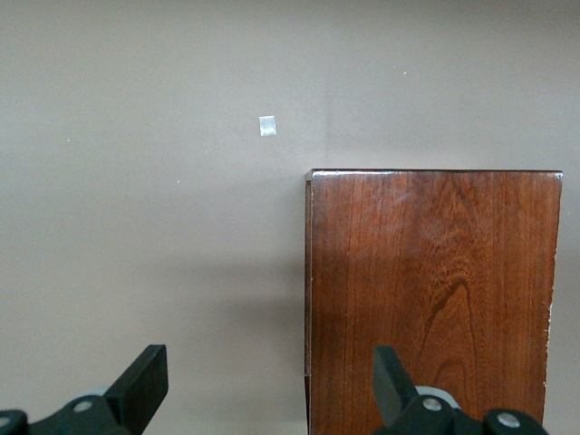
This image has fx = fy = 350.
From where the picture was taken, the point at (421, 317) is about 37 cm away.
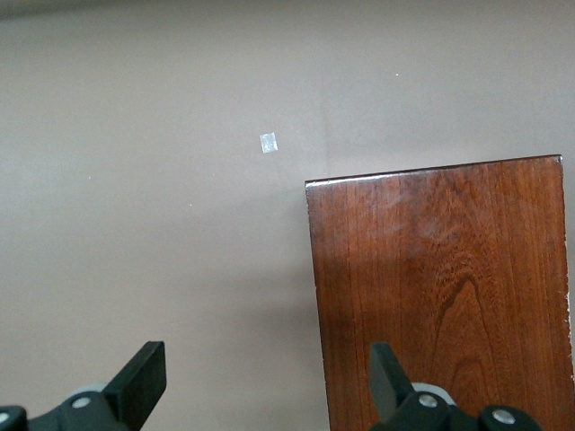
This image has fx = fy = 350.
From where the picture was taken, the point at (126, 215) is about 59 cm away.
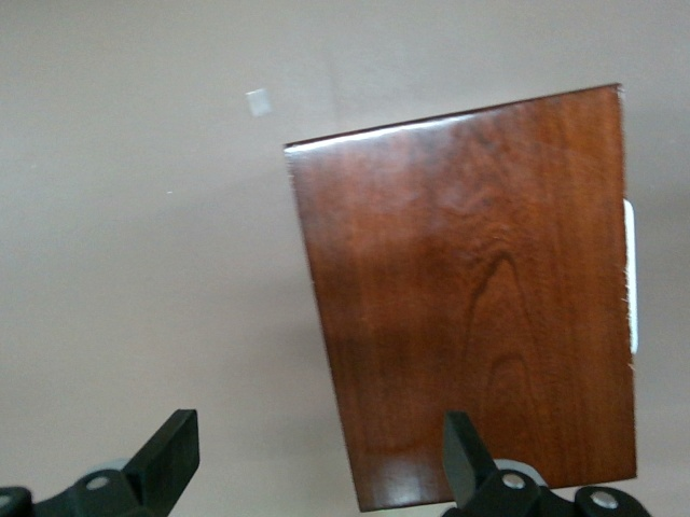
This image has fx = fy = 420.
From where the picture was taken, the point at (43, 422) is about 63 cm away.
